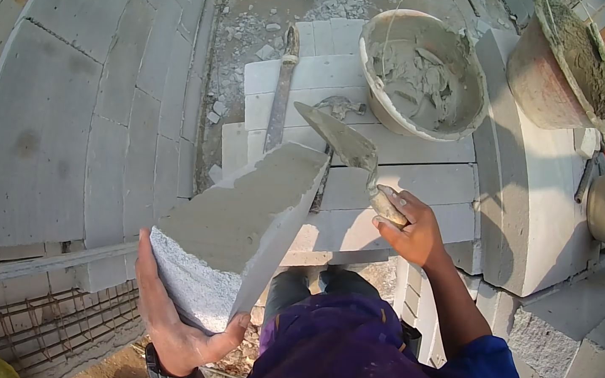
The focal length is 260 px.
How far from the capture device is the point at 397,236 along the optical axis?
37.1 centimetres

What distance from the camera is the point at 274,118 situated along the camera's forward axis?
623 mm

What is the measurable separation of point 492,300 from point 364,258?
421 mm

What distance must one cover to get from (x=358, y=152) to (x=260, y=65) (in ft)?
1.376

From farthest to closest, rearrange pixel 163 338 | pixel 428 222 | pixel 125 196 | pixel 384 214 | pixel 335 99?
pixel 125 196 > pixel 335 99 > pixel 384 214 > pixel 428 222 > pixel 163 338

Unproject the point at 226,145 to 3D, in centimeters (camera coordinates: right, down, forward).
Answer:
(-37.2, -21.3, 123.0)

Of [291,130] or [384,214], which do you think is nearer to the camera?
[384,214]

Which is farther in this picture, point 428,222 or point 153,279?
point 428,222

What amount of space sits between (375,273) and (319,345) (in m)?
1.070

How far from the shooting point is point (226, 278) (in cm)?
20.1

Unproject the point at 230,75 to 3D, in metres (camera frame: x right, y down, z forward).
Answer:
(-0.446, -0.712, 1.478)

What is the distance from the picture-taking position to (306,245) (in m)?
0.607

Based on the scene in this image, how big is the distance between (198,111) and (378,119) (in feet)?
3.834

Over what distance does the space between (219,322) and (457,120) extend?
1.796 feet

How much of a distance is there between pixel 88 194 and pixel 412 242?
88.4 cm

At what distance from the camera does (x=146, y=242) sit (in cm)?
20.8

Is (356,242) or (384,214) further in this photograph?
(356,242)

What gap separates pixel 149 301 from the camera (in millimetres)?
200

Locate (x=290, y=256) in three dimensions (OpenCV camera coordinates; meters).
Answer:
(-0.038, 0.215, 0.805)

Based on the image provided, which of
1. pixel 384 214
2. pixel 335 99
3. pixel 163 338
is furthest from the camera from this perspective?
pixel 335 99

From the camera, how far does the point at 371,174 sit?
413mm

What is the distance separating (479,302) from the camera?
52.8 cm

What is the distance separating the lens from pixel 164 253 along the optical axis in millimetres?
209
